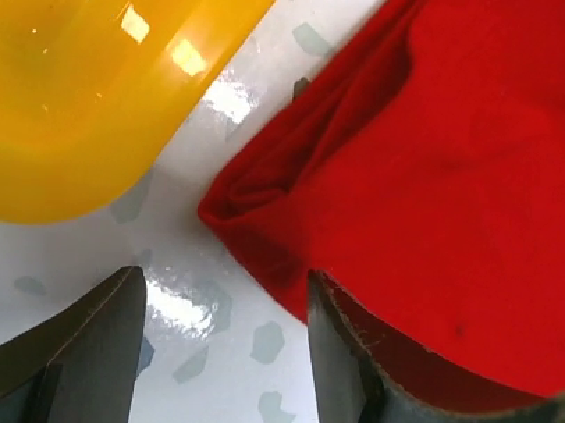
Q: Is pixel 107,351 more in the foreground than pixel 308,93?
A: Yes.
Q: Measure how far pixel 308,93 and pixel 114,0 are from each other. (Unit: millimetres)
A: Roughly 57 millimeters.
Q: Where along the depth axis is pixel 391,142, counting from the camera (millimetres)?
A: Roughly 164 millimeters.
Q: Length of the straight line joining pixel 491,263 and pixel 391,381 (millimetres)?
A: Roughly 142 millimeters.
Q: How far off is pixel 114,0 from whoever took this picture (millimetres)?
A: Roughly 116 millimeters.
Q: Along the viewing direction, how far away is pixel 491,263 (millimetres)?
A: Roughly 205 millimeters.
Q: Identify the one closer to the camera: pixel 391,381 or pixel 441,201.
A: Pixel 391,381.
